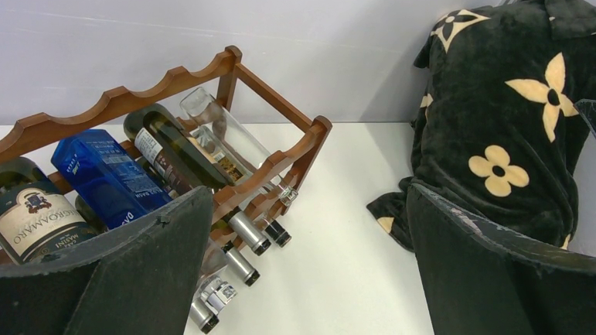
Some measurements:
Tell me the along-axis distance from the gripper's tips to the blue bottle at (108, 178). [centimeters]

15.4

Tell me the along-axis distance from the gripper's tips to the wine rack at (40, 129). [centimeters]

16.6

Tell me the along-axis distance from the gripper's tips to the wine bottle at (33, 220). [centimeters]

8.7

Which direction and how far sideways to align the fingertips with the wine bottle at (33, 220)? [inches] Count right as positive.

-11.6

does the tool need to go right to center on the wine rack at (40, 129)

no

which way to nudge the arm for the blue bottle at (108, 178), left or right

left

